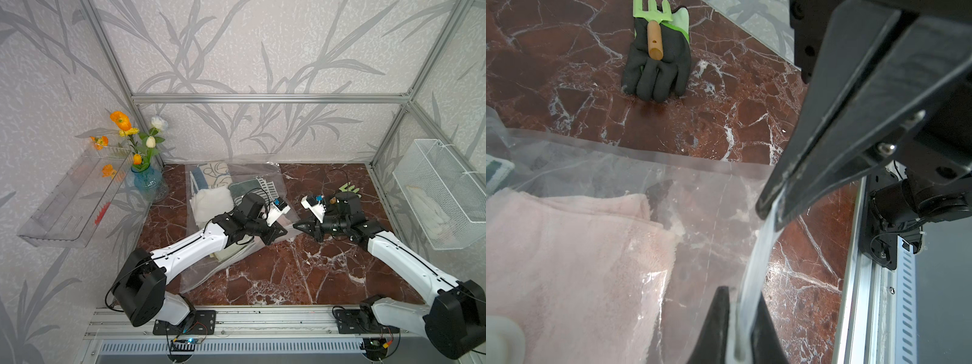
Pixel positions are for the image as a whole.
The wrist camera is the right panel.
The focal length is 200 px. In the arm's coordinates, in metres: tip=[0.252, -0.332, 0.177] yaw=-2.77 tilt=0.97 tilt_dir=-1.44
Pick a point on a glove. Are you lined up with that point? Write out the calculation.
Glove: pixel (656, 72)
Going straight down, the gripper lands at: (692, 291)
Offset right in the image ≈ -0.089 m
Offset up in the image ≈ 0.303 m
Image right, in the arm's axes = (cos(yaw), sin(yaw)) = (cos(-2.77), sin(-2.77)) = (-0.932, -0.363)
Image up, in the arm's axes = (-sin(yaw), cos(yaw)) = (0.363, -0.932)
Move = offset right * image right + offset up * image up = -0.089 * (-0.932, -0.363) + 0.303 * (0.363, -0.932) = (0.193, -0.250) m
Goal = tip + move = (0.252, -0.332) + (0.193, -0.250) = (0.445, -0.582) m
Length of the move = sqrt(0.193^2 + (-0.250)^2) = 0.316 m
Lined up (within 0.02 m)? 0.316 >= 0.02, so no
